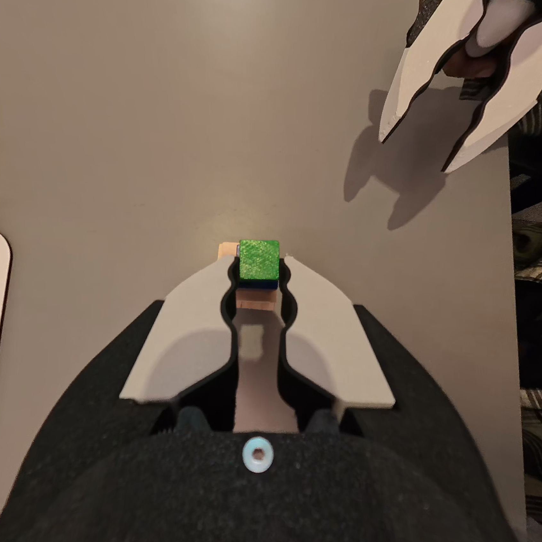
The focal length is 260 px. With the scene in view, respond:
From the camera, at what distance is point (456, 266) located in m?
0.29

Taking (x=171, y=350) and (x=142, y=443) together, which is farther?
(x=171, y=350)

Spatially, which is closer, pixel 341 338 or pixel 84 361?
pixel 341 338

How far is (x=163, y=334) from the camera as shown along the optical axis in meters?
0.08

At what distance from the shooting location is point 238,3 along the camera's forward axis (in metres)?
0.30

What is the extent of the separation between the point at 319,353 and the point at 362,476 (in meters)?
0.03

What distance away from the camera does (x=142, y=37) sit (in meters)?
0.28

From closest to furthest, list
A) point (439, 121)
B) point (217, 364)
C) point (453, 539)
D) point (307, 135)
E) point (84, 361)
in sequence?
point (453, 539)
point (217, 364)
point (84, 361)
point (307, 135)
point (439, 121)

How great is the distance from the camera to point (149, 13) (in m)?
0.28

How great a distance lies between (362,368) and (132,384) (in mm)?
61

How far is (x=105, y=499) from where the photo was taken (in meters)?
0.04

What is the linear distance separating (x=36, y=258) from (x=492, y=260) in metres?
0.47

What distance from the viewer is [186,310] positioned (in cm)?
8.8

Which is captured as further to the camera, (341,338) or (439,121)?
(439,121)

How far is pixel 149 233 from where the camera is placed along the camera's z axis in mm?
253

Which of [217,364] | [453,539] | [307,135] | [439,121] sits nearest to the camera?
[453,539]

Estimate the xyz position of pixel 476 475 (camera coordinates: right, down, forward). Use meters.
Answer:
(0.041, 0.041, 0.051)

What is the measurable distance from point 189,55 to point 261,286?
289 millimetres

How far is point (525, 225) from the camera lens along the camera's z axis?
436mm

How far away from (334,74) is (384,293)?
25.3 centimetres

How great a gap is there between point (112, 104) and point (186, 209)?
0.443ft

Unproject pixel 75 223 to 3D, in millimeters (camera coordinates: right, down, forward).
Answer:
(-192, -46, 245)

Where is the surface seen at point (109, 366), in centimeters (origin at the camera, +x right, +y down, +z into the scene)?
(-4.4, 2.6, 6.7)
